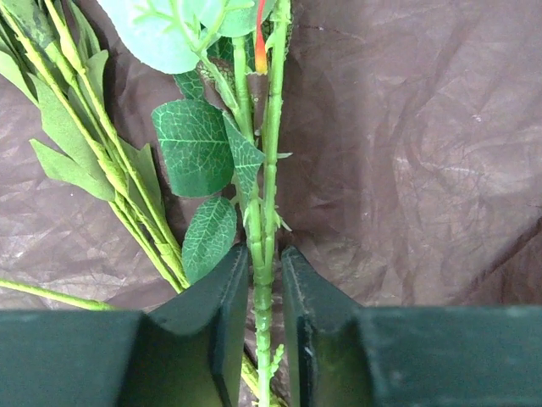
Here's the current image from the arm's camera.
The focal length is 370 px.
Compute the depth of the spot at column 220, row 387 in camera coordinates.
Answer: ~6.5 centimetres
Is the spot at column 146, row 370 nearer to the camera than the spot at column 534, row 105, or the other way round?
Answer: the spot at column 146, row 370
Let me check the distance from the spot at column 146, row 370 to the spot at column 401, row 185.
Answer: ~12.0 centimetres
